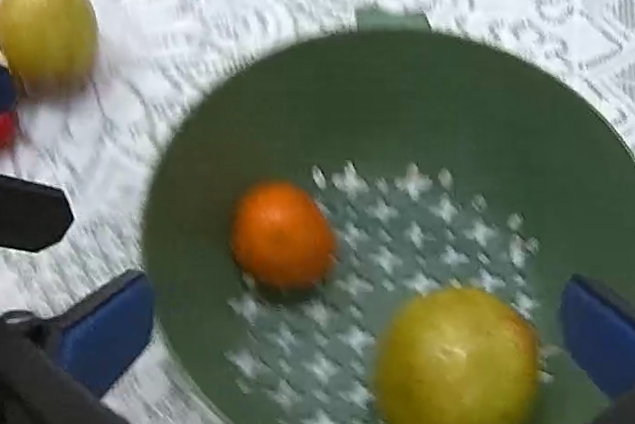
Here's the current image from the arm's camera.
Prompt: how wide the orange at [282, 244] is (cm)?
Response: 4.3

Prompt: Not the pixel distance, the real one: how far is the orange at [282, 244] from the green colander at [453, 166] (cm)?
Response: 10.3

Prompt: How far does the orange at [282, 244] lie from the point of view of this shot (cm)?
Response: 27.5

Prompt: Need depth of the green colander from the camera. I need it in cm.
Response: 33.5

